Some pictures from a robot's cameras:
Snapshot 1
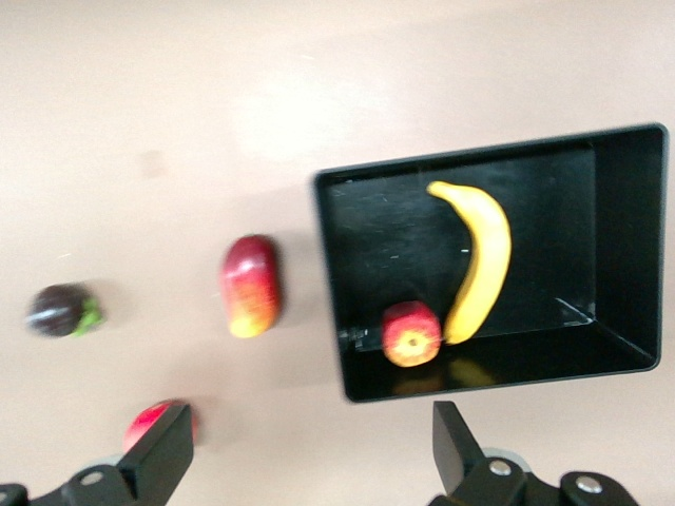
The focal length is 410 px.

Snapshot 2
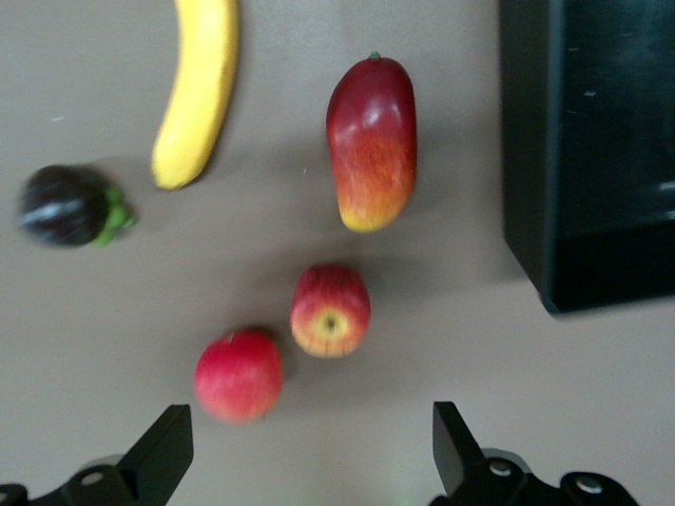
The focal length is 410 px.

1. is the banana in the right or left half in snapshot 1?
right
